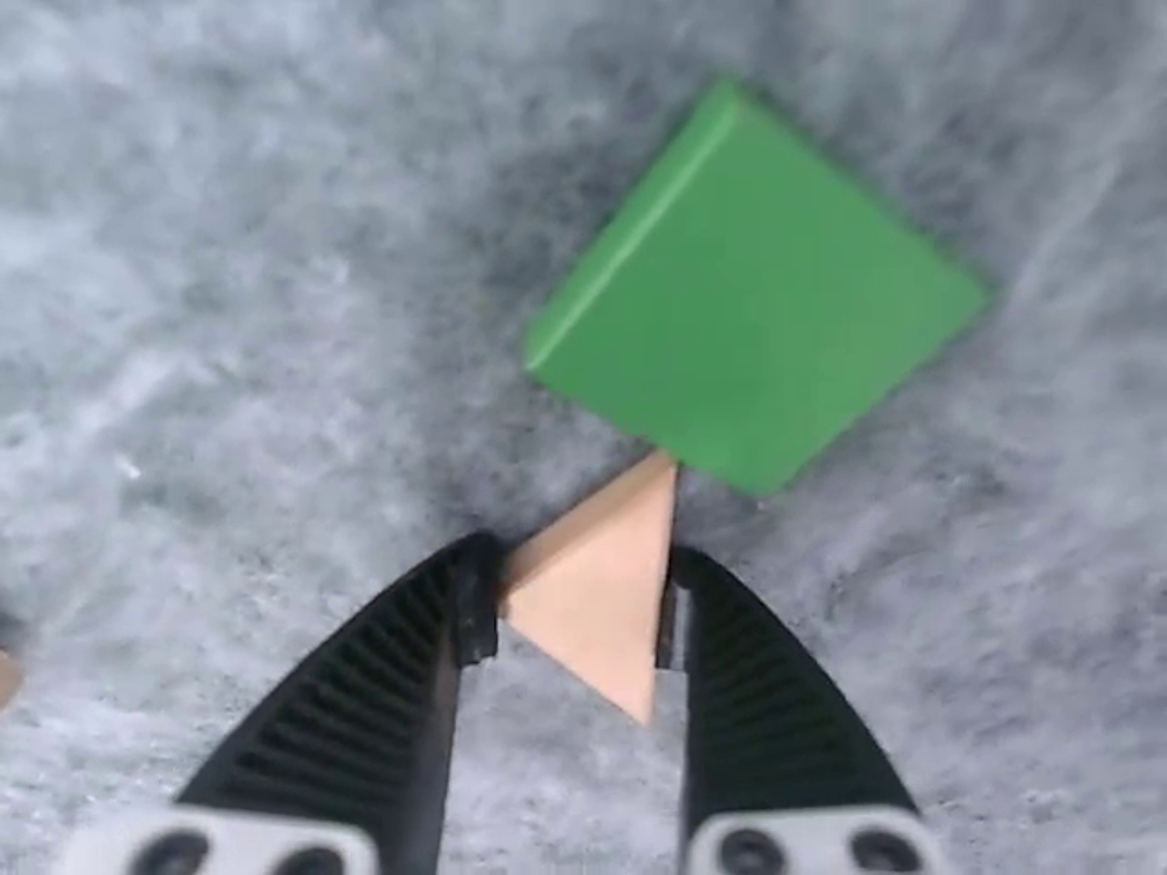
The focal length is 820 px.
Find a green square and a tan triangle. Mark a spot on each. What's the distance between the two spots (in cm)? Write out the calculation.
Green square: at (759, 338), depth ≈ 8.9 cm
Tan triangle: at (598, 584), depth ≈ 10.8 cm
Difference in the image plane ≈ 3.5 cm
Depth difference = 10.8 − 8.9 = 1.9 cm
Straight-line distance = √(difference in the image plane² + depth difference²) = √(3.5² + 1.9²) = 4.0 cm
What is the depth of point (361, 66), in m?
0.080
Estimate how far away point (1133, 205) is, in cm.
9.0
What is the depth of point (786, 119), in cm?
8.4
